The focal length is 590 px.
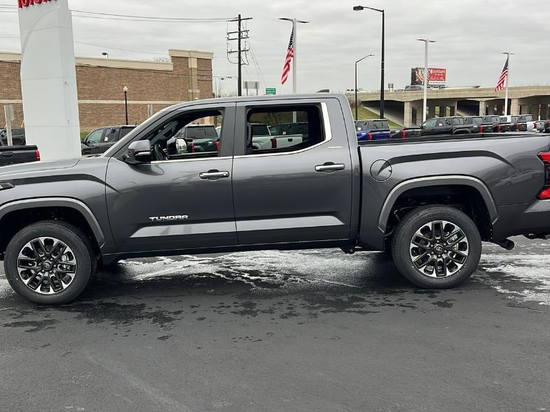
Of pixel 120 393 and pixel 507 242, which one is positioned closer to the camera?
pixel 120 393

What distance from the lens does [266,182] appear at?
5800mm

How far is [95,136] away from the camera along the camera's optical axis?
80.0 feet

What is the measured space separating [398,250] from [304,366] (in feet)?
7.09

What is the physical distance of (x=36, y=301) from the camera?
582 centimetres

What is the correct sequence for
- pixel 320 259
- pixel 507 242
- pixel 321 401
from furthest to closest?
pixel 320 259 > pixel 507 242 > pixel 321 401

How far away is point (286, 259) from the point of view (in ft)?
25.2

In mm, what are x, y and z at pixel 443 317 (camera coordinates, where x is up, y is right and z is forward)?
(-993, 1503, 5319)

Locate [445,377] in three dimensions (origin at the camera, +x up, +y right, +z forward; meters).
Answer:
(-1.17, 1.17, 4.07)

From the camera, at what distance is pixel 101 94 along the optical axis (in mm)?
57417

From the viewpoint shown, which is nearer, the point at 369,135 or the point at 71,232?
the point at 71,232

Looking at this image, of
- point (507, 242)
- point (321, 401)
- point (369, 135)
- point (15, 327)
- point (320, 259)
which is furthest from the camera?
point (369, 135)

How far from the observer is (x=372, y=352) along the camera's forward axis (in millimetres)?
4539

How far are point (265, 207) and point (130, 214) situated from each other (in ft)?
4.31

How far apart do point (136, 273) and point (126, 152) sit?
1883 millimetres

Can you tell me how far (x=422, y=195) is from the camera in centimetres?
614

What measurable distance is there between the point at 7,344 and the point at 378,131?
29.5 meters

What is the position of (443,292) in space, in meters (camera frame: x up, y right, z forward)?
(-0.88, 1.71, 6.05)

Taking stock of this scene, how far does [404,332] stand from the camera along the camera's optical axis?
16.3 ft

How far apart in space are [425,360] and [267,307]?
70.3 inches

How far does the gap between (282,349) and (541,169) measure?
10.9ft

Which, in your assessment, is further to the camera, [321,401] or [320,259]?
[320,259]

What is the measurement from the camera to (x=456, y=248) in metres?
6.07
